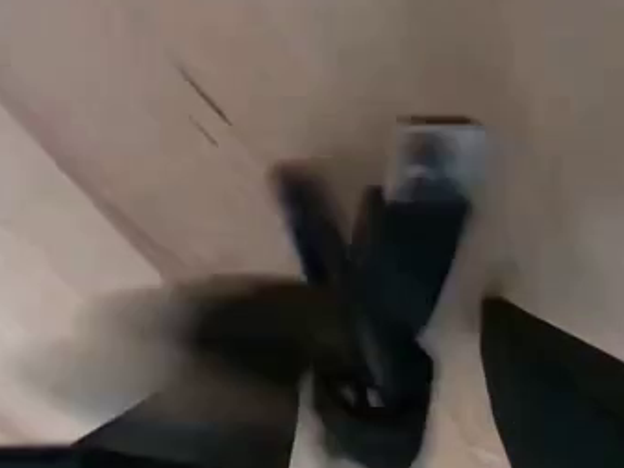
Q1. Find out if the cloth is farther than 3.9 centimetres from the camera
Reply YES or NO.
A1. I don't see any cloth in this image.

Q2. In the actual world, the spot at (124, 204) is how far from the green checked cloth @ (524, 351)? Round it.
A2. There isn't a green checked cloth in this view.

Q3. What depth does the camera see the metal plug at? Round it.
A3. I'd say 9 centimetres.

